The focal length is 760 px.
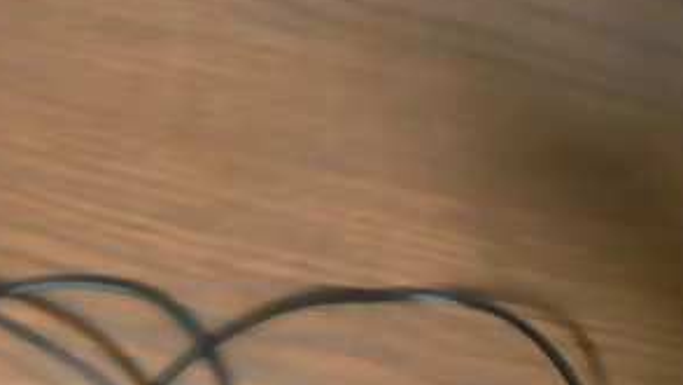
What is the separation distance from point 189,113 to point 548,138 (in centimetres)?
16.1

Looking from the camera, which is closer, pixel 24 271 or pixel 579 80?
pixel 24 271

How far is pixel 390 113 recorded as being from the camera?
0.343 meters

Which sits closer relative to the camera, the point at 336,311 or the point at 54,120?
the point at 336,311

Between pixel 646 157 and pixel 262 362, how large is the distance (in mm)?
194

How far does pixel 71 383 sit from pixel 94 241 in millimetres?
60

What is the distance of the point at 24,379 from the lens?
1.016 feet

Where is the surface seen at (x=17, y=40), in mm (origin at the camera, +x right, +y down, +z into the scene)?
(-145, -67, 350)

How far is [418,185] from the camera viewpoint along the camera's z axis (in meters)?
0.334

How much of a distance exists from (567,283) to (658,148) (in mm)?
77

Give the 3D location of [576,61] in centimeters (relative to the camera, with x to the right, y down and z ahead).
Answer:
(10.9, -6.0, 35.1)

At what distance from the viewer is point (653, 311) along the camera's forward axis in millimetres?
319

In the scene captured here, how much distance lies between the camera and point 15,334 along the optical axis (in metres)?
0.314

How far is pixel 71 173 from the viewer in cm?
33.4

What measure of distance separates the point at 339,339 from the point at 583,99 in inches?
6.15

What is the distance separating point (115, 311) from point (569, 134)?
0.213 metres

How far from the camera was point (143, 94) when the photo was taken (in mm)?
344

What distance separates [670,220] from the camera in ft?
1.085

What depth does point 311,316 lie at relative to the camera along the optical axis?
31.8 cm

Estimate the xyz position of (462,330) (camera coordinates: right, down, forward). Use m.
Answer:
(0.052, 0.059, 0.316)
